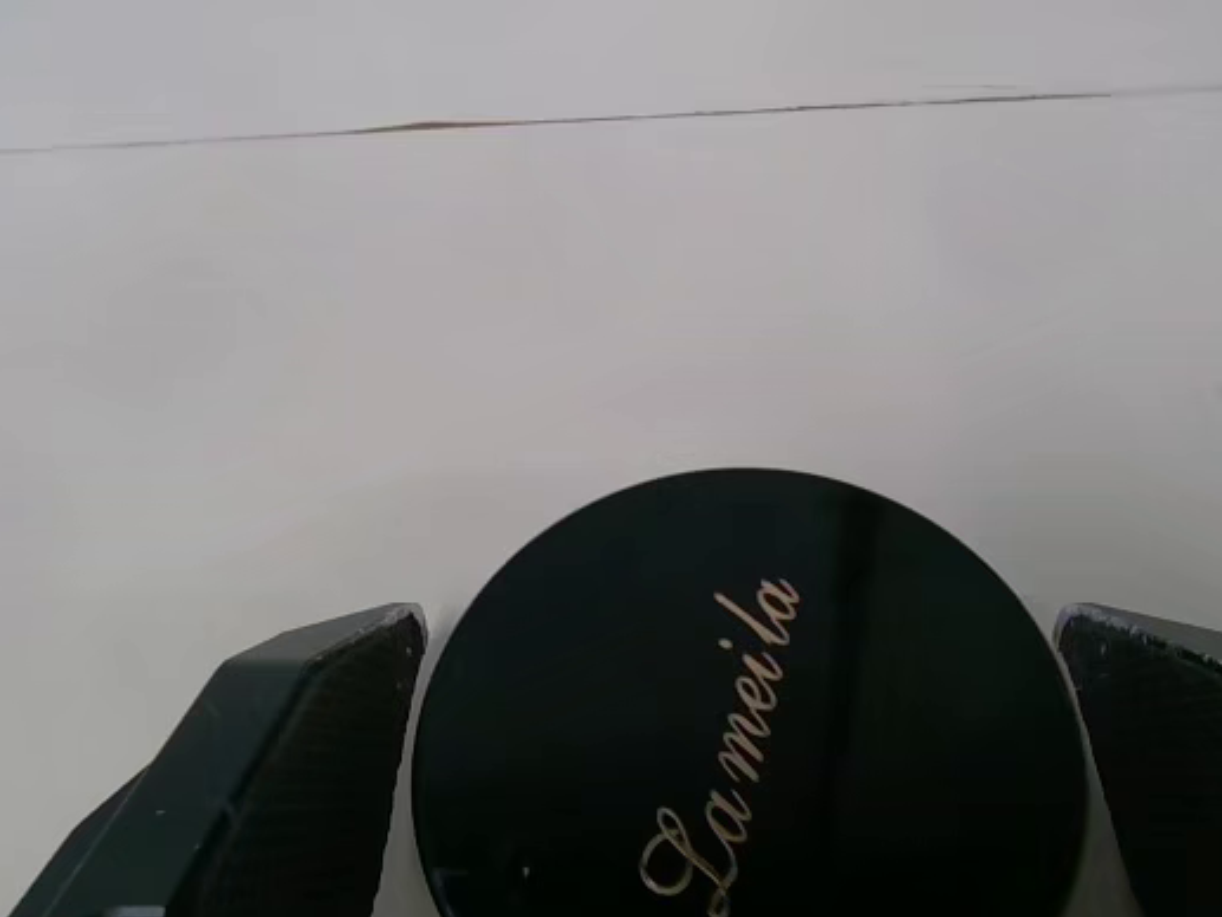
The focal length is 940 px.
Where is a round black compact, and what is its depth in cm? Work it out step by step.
Position in the image: (755, 783)
Opposite edges: (414, 790), (1083, 790)
Size in the image = 1083 - 414 = 669 px
Real size: about 5.6 cm
Depth = focal length * real size / size in the image = 940 * 5.6 / 669 = 7.9 cm
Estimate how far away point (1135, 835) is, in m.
0.08
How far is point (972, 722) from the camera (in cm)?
8.0
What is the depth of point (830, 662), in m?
0.08
